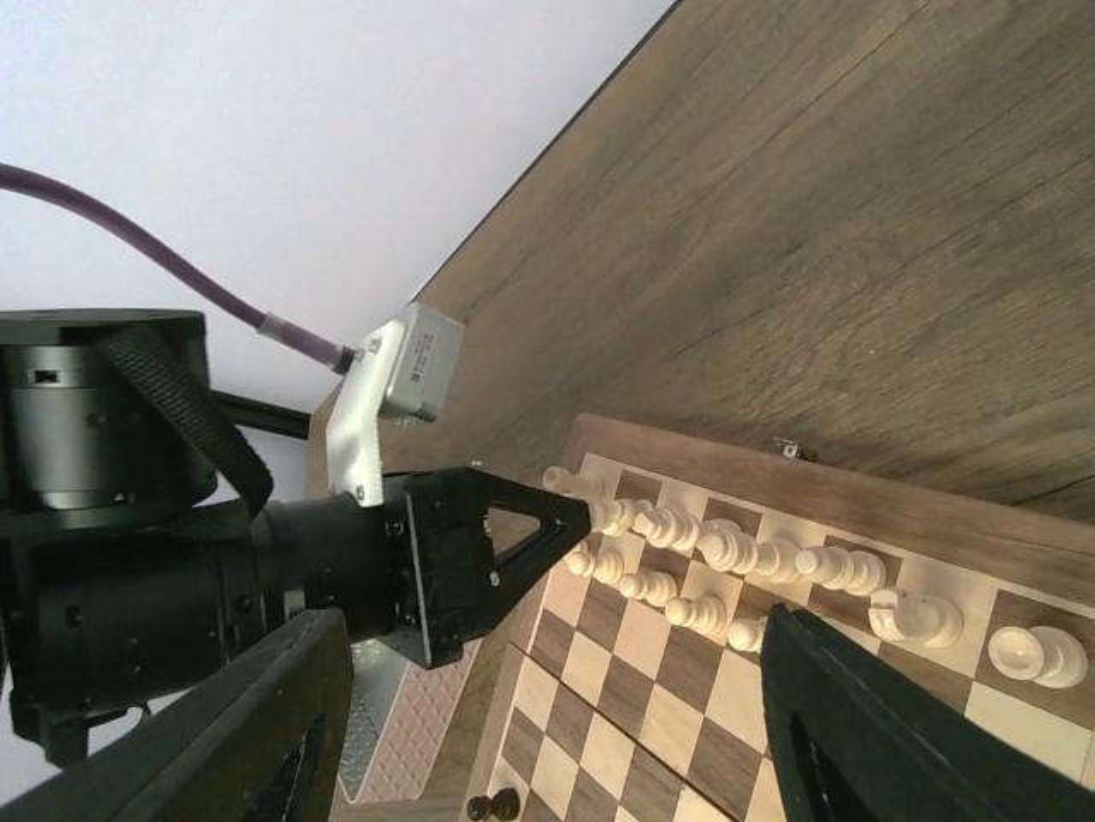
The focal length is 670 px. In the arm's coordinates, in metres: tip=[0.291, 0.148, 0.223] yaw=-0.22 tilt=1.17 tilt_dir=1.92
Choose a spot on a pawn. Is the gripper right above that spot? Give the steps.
Pawn: pixel (702, 615)
Spot straight below the gripper: (1041, 695)
Error right in the image ≈ -0.113 m
Error up in the image ≈ 0.035 m
Image right, in the arm's axes = (cos(yaw), sin(yaw)) = (cos(-0.22), sin(-0.22)) = (0.976, -0.218)
Image up, in the arm's axes = (-sin(yaw), cos(yaw)) = (0.218, 0.976)
Move = error right · image right + error up · image up = -0.113 · (0.976, -0.218) + 0.035 · (0.218, 0.976) = (-0.103, 0.059) m
Goal = tip + move = (0.291, 0.148) + (-0.103, 0.059) = (0.188, 0.207) m
Distance to move = √((-0.103)² + 0.059²) = 0.119 m
Lined up (within 0.02 m)? 0.119 ≥ 0.02, so no
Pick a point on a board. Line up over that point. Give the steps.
Board: pixel (633, 714)
Spot straight below the gripper: (1041, 695)
Error right in the image ≈ -0.167 m
Error up in the image ≈ -0.003 m
Image right, in the arm's axes = (cos(yaw), sin(yaw)) = (cos(-0.22), sin(-0.22)) = (0.976, -0.218)
Image up, in the arm's axes = (-sin(yaw), cos(yaw)) = (0.218, 0.976)
Move = error right · image right + error up · image up = -0.167 · (0.976, -0.218) + (-0.003) · (0.218, 0.976) = (-0.164, 0.033) m
Goal = tip + move = (0.291, 0.148) + (-0.164, 0.033) = (0.127, 0.181) m
Distance to move = √((-0.164)² + 0.033²) = 0.167 m
Lined up before the move (within 0.02 m)? 0.167 ≥ 0.02, so no
